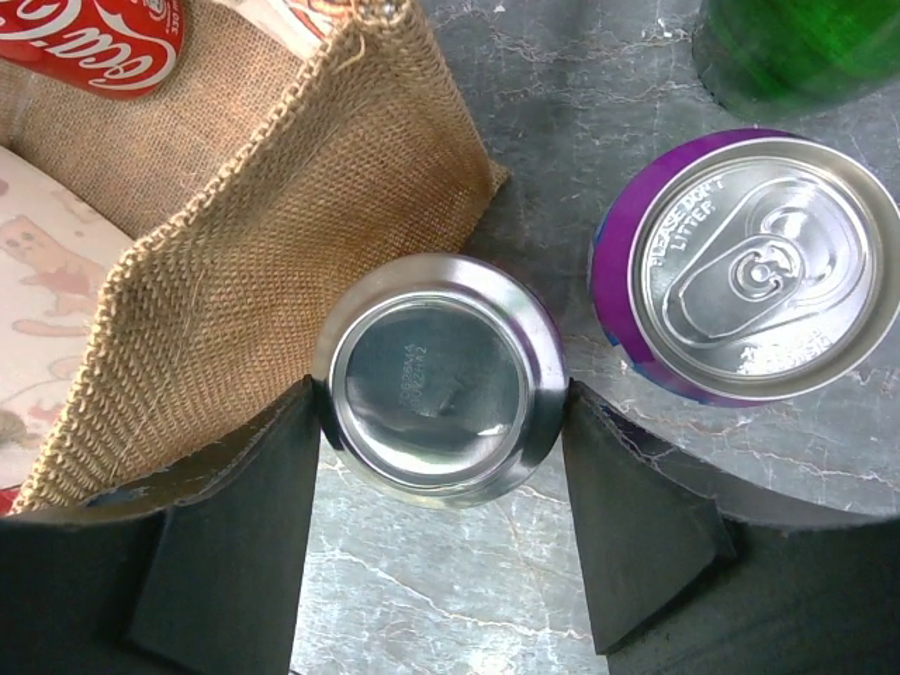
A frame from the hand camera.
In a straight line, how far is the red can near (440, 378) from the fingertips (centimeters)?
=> I'd put it at 2.1cm.
